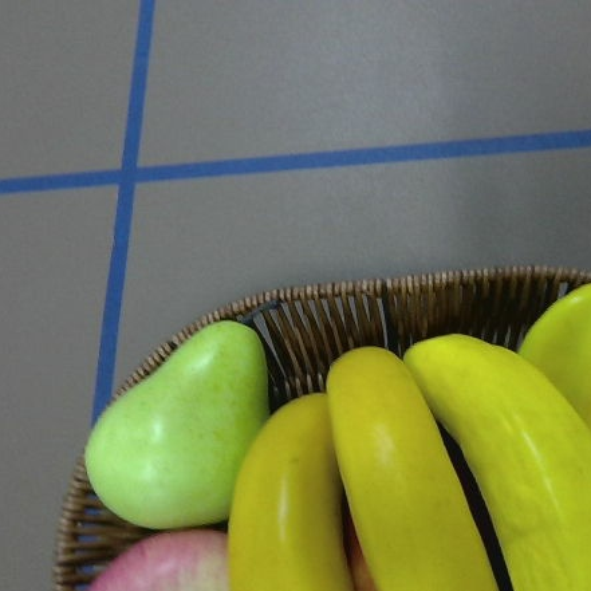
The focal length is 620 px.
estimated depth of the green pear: 24 centimetres
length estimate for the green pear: 9 centimetres
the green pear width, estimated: 5 centimetres
